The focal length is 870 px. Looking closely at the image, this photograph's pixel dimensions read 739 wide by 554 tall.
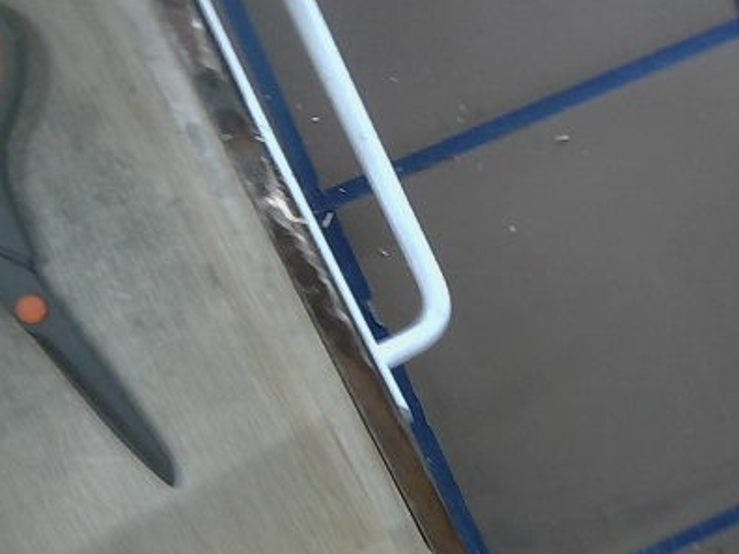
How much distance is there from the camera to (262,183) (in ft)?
0.862

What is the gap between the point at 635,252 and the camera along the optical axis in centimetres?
44.2

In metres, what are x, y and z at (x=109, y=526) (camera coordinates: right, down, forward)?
(-0.095, 0.091, 0.319)

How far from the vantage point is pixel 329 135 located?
439 mm

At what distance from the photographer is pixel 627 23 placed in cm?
43.7

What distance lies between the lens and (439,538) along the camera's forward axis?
0.264 metres

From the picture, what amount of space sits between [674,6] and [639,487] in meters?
0.250

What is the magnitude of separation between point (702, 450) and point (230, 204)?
298mm

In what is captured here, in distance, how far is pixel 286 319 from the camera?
32.1cm

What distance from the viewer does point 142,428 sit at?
318mm

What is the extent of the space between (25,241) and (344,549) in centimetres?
15.8

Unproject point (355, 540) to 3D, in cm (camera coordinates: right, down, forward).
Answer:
(-0.5, 9.9, 32.1)

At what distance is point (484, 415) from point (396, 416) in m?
0.196

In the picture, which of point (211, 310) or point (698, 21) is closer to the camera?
point (211, 310)

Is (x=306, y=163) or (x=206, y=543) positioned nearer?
(x=206, y=543)

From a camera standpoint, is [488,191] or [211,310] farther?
[488,191]

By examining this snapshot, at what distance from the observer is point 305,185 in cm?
44.0

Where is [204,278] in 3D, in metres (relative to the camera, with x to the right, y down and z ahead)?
(-0.060, 0.001, 0.320)

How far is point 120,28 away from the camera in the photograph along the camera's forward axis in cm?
31.8

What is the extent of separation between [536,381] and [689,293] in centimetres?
9.2

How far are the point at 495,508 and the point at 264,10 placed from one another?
10.95 inches
